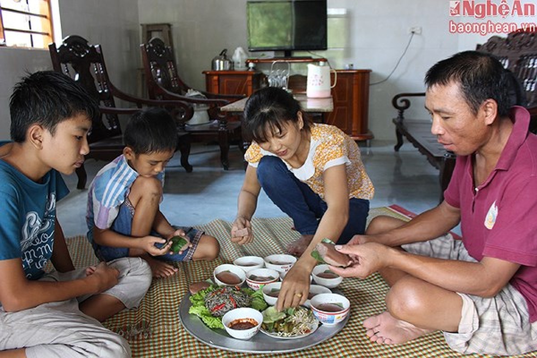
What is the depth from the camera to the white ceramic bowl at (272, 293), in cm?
150.0
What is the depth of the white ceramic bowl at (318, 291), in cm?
154.0
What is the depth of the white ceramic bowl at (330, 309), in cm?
142.7
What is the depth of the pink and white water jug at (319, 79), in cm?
362.7
